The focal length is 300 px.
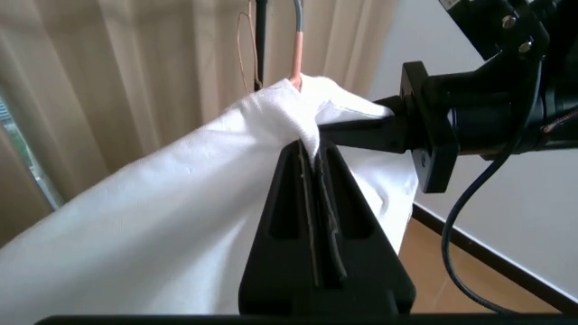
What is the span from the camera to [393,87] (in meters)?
1.459

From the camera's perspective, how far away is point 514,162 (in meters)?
1.229

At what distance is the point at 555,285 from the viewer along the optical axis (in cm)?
131.3

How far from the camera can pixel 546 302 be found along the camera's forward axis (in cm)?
134.5

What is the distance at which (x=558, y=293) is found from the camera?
1300 millimetres
